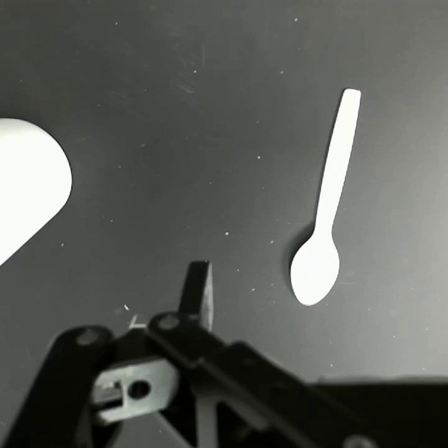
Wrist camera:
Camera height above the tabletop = 28 centimeters
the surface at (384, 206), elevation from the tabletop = 0 centimeters
